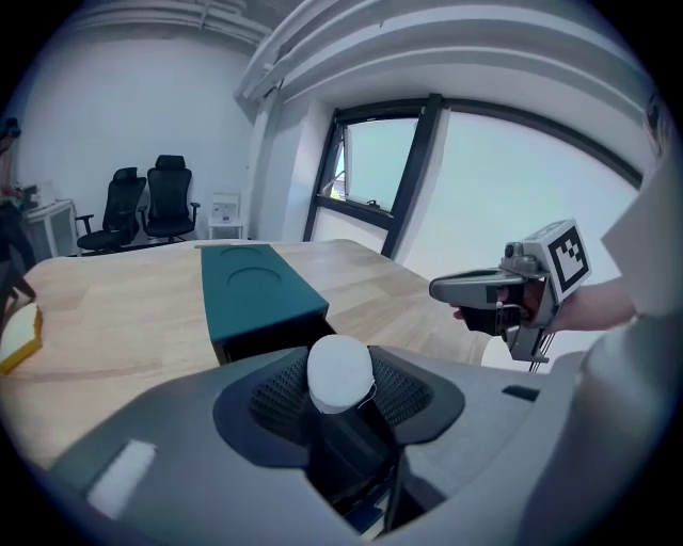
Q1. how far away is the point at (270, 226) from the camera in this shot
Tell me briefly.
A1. The camera is 168.3 cm from the point at (270, 226).

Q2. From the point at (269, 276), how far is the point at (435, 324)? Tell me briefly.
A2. About 39.4 cm apart.

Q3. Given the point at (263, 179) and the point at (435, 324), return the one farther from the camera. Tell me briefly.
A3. The point at (263, 179) is the more distant one.

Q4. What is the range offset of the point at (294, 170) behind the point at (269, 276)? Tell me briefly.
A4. by 99.8 cm

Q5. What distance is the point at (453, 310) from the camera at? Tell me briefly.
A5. Around 44.8 cm.

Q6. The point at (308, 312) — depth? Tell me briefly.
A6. 20.3 cm from the camera.

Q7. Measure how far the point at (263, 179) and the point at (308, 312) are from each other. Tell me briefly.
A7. About 218.7 cm apart.

